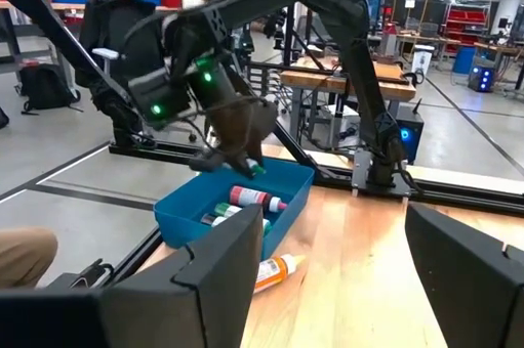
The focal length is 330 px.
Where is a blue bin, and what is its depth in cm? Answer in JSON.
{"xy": [284, 180], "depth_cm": 69.1}
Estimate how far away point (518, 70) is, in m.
5.649
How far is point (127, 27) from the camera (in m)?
2.533
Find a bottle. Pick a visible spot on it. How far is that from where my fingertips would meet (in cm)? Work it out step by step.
Where the fingertips would meet: at (339, 218), depth ≈ 10.9 cm
Bottle: at (278, 267), depth ≈ 46.2 cm
Forward = object depth − fingertip depth = 46.2 − 10.9 = 35.3 cm
Right of the fingertips ≈ -5.1 cm
Down from the fingertips ≈ 12.8 cm
Straight-line distance = √(forward² + right² + down²) = √(35.3² + (-5.1)² + 12.8²) = 37.9 cm
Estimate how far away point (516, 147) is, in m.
3.605
